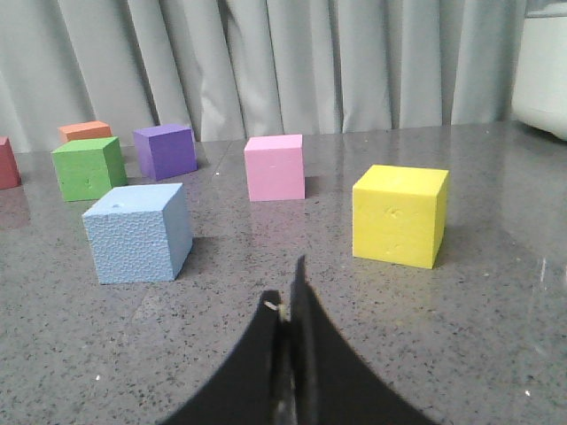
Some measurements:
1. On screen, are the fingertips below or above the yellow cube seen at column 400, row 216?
below
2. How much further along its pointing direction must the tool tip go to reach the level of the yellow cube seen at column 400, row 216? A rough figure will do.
~20 centimetres
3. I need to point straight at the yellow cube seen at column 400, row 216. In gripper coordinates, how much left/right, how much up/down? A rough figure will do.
right: 8 centimetres, down: 5 centimetres
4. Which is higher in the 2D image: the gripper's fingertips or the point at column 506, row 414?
the gripper's fingertips
